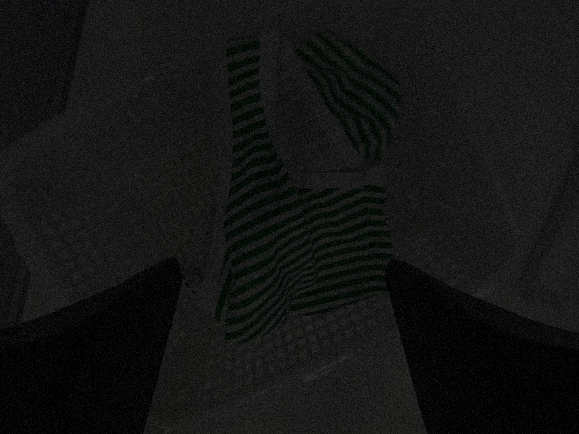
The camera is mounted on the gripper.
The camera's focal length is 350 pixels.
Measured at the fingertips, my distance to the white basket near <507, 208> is twenty centimetres.
